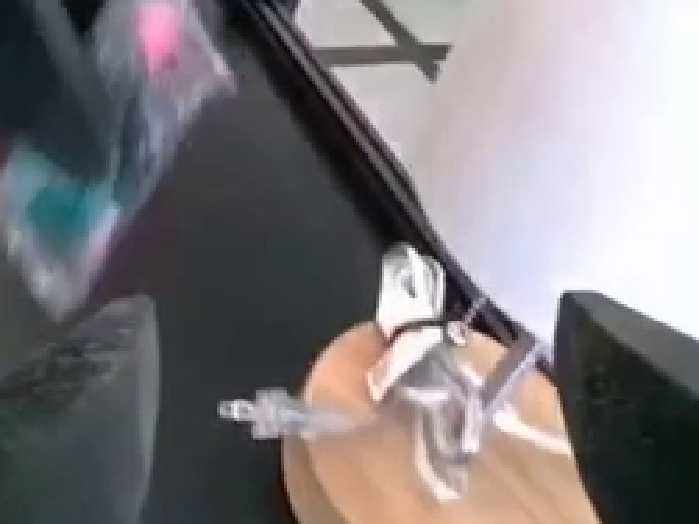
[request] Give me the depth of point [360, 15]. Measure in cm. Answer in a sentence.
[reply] From the viewpoint of this photo, point [360, 15] is 242.3 cm away.
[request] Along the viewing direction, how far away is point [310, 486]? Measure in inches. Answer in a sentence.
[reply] The distance from the camera to point [310, 486] is 14.6 in.
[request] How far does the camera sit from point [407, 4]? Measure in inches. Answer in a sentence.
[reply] Point [407, 4] lies at roughly 100.5 in from the camera.
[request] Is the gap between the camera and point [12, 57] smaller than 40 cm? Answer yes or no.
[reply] yes
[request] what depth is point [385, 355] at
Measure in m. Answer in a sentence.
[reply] Seen from the camera, point [385, 355] lies at a depth of 0.401 m.
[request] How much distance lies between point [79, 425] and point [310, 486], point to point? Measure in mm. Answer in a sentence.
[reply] A straight line from point [79, 425] to point [310, 486] would be 309 mm long.
